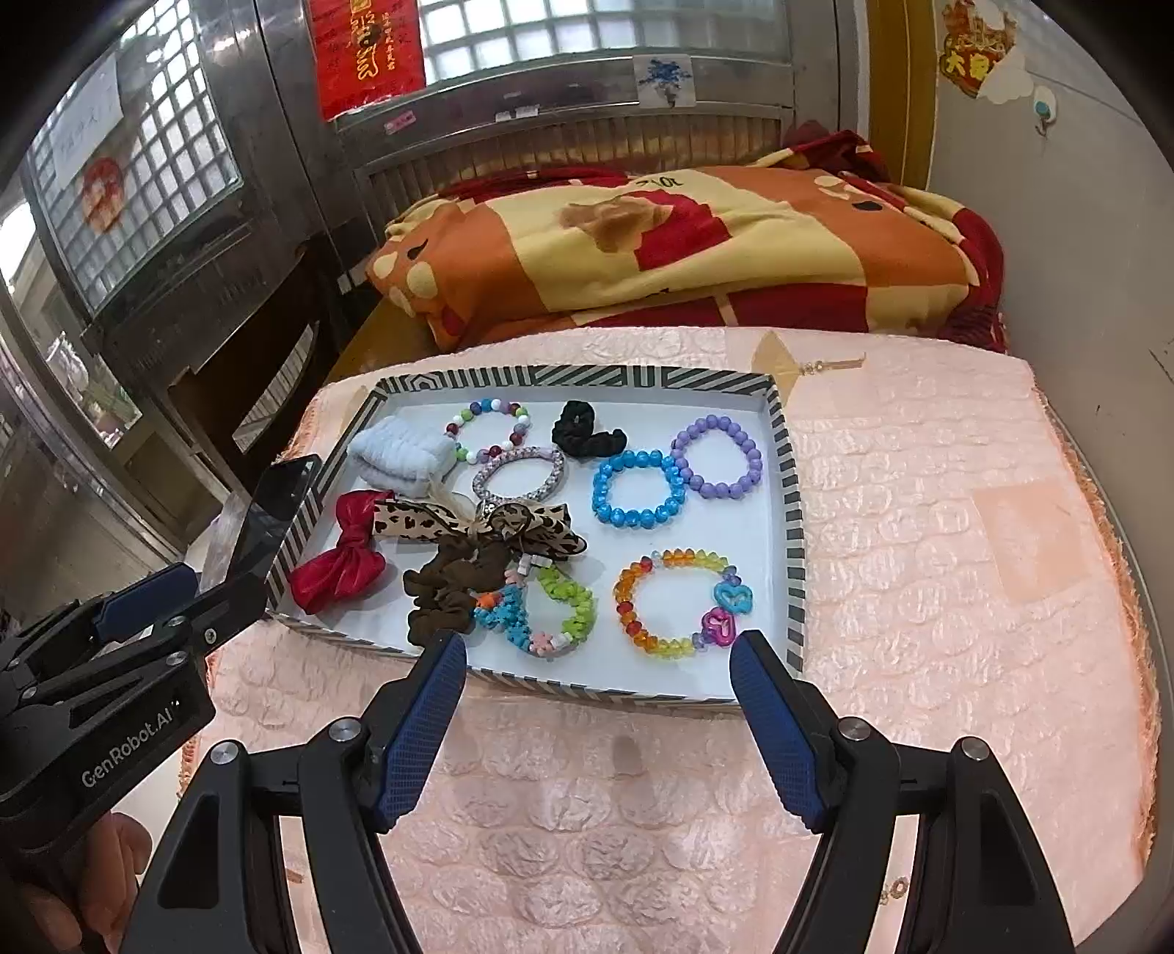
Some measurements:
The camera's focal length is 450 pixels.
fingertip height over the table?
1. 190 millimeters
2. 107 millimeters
2. 107 millimeters
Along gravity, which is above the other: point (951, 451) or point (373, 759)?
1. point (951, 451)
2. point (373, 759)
2. point (373, 759)
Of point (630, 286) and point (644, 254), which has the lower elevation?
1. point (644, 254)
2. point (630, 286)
2. point (630, 286)
